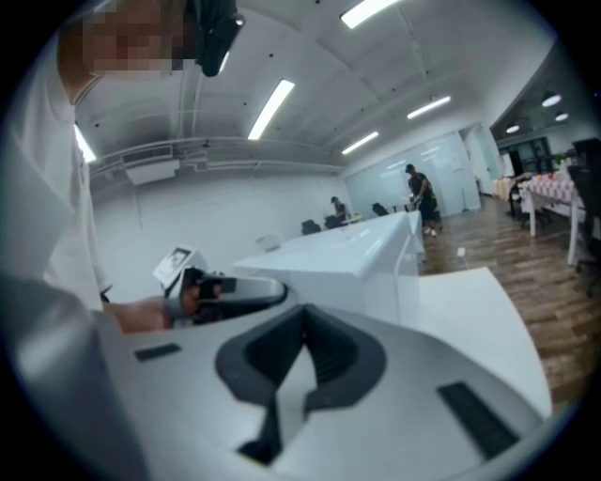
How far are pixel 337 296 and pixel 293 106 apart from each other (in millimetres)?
3956

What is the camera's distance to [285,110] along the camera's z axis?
8.705 feet

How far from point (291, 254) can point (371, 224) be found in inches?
7.41

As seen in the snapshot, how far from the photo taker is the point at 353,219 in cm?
374.2

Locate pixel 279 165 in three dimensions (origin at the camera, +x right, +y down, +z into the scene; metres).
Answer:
(-0.649, -1.922, 3.569)

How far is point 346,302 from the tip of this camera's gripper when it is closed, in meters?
0.048

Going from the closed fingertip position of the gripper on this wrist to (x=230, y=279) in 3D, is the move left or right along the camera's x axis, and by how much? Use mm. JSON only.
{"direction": "left", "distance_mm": 82}

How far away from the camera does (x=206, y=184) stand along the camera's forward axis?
2698mm

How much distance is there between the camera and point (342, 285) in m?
0.116

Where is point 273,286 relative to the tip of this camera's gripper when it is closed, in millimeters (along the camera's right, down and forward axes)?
(-29, 7, 60)

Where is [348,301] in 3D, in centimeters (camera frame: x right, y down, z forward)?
(4.0, 5.7, 11.6)

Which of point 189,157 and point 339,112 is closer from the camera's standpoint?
point 189,157

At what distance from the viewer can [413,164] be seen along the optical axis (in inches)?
137.65

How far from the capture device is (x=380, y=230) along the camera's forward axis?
0.206 metres

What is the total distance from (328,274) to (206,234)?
319.0 cm

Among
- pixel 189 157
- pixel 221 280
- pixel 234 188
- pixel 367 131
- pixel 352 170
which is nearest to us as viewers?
pixel 221 280

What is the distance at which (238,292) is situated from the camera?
153mm

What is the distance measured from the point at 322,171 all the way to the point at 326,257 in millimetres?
5704

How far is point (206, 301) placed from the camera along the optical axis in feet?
0.491

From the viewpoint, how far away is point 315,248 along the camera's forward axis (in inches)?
9.73

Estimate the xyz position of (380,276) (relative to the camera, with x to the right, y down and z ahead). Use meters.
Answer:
(0.079, 0.041, 0.131)

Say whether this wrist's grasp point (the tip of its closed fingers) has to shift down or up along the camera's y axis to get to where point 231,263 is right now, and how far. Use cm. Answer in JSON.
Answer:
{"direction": "down", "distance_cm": 51.5}

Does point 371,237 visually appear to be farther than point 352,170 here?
No

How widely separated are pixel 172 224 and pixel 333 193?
5.102 m

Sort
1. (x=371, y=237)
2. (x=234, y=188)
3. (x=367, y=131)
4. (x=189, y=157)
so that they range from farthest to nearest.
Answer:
(x=367, y=131) > (x=234, y=188) > (x=189, y=157) > (x=371, y=237)

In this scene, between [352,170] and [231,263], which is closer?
[231,263]

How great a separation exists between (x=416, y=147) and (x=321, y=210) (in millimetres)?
3737
